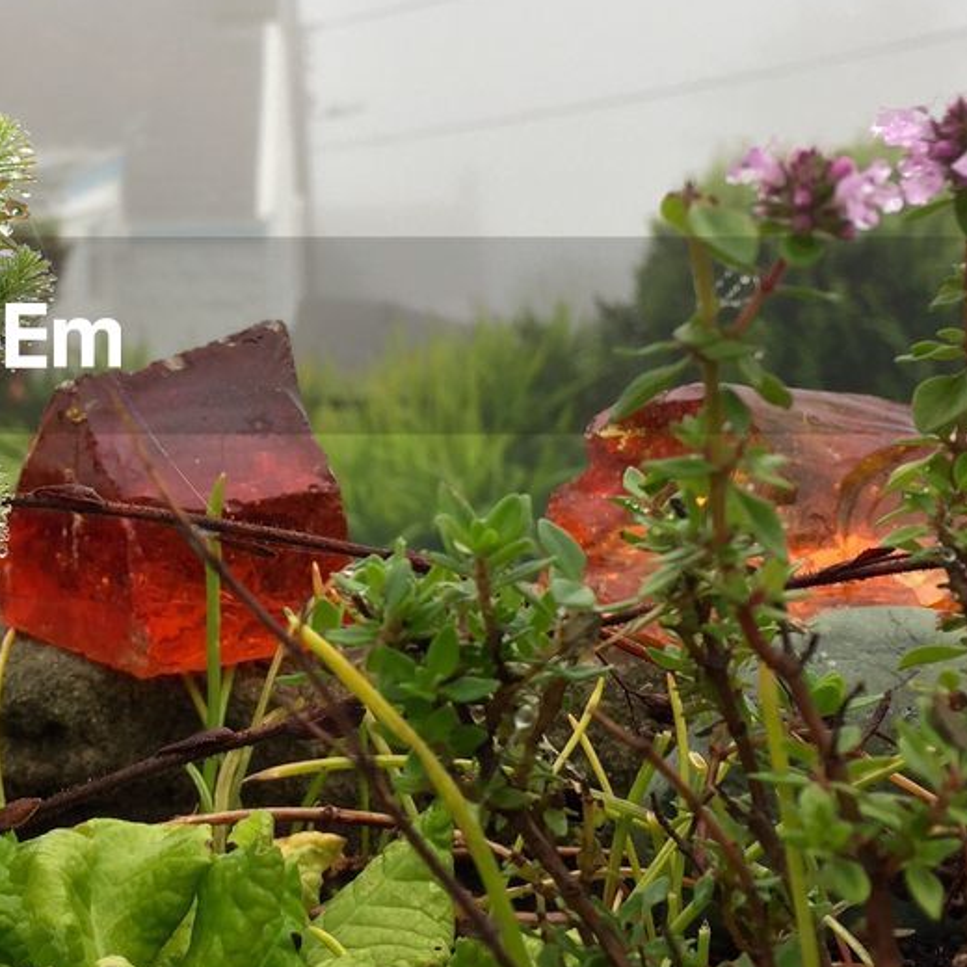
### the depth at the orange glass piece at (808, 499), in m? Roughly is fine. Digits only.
0.46

